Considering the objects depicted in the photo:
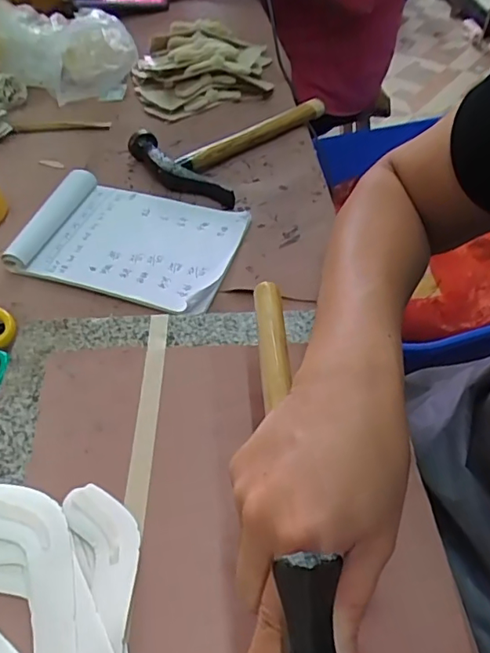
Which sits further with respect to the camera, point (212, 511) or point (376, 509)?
point (212, 511)

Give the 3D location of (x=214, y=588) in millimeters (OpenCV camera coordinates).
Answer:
(-18, 150, 301)

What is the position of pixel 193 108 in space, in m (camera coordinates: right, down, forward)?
(-0.067, -0.282, 0.680)

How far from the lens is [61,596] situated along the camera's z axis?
292mm

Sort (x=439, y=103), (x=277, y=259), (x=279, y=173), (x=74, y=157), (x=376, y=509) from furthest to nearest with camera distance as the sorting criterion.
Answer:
(x=439, y=103)
(x=74, y=157)
(x=279, y=173)
(x=277, y=259)
(x=376, y=509)

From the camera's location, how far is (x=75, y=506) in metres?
0.33

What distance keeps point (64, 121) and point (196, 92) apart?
174 millimetres

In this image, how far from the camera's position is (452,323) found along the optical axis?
80.8 centimetres

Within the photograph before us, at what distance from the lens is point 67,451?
1.178ft

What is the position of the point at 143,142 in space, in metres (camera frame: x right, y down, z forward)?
(-0.116, -0.209, 0.596)

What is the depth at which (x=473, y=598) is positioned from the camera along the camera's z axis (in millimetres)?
318

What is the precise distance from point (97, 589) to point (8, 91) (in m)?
0.64

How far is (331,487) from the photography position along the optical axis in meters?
0.21

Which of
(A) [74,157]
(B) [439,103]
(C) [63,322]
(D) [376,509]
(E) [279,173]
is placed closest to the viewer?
(D) [376,509]

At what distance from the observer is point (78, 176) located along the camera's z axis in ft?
1.83

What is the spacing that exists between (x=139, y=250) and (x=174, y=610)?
1.056 ft

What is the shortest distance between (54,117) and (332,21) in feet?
1.64

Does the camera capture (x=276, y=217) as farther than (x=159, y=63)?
No

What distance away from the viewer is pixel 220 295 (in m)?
0.49

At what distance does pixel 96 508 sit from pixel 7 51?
0.66 m

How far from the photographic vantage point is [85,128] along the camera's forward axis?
2.193 ft

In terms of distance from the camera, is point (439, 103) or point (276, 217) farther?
point (439, 103)

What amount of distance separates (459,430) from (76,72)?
2.262 ft
